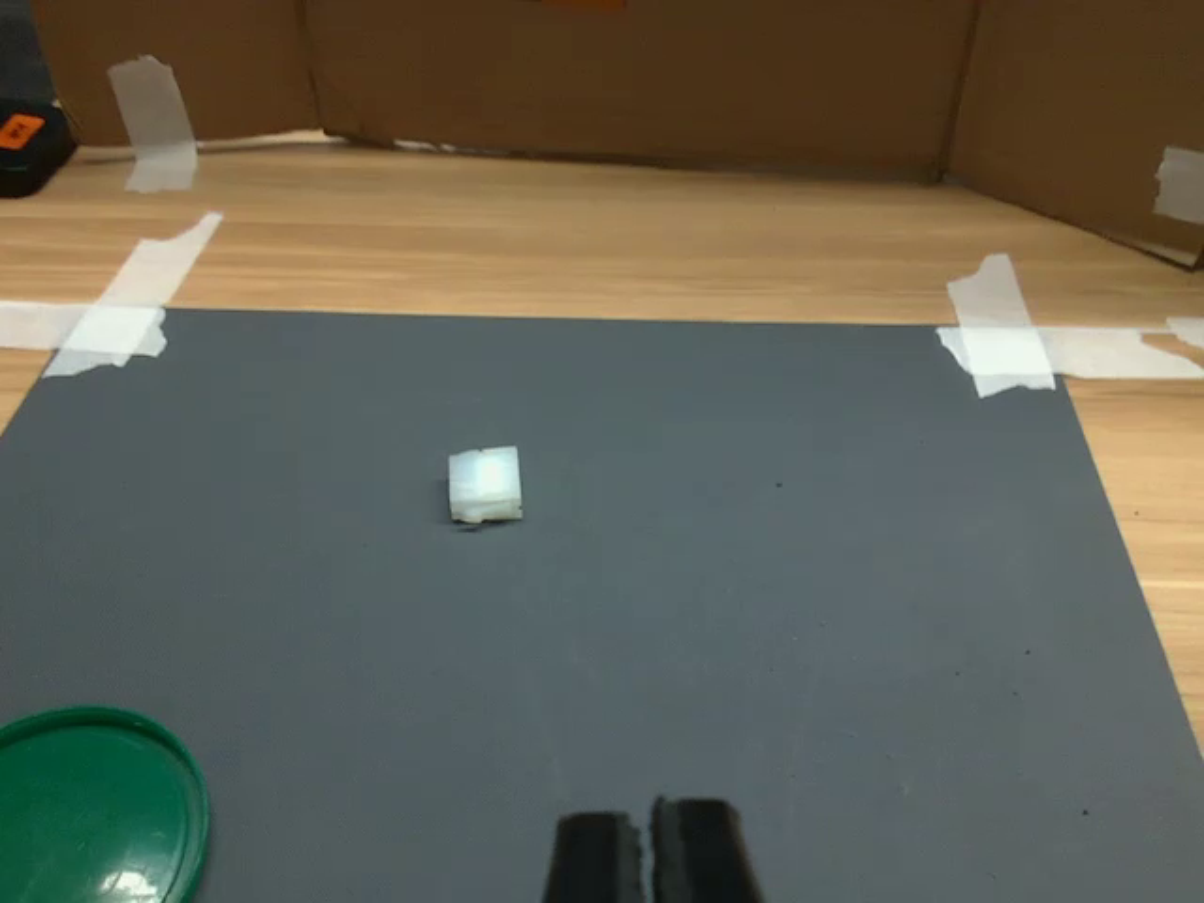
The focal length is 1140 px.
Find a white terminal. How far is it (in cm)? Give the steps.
Pixel: (486, 486)
Edge pixels: (449, 489), (520, 482)
Span in pixels = √((520 − 449)² + (489 − 482)²) = 71 px
True span ≈ 2.4 cm
Depth = focal length × true span ÷ span in pixels = 1140 × 2.4 ÷ 71 = 38.5 cm
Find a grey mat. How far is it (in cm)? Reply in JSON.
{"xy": [791, 623], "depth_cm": 36.1}
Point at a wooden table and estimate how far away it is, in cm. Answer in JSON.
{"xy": [623, 234], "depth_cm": 53.1}
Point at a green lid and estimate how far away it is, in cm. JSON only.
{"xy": [85, 809], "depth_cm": 31.2}
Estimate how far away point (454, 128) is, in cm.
58.2
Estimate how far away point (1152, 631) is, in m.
0.36
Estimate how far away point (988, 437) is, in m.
0.42
